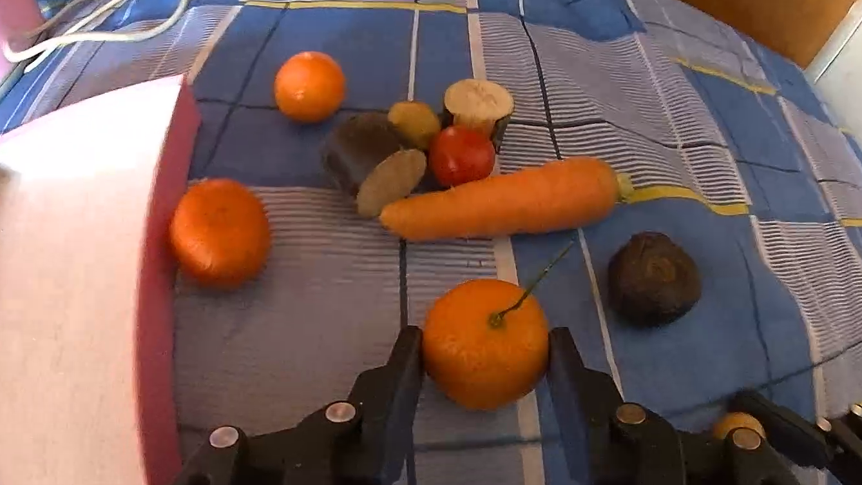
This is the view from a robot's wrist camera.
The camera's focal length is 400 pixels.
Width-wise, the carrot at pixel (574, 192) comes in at 1 inch.
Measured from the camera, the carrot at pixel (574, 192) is 6 inches away.
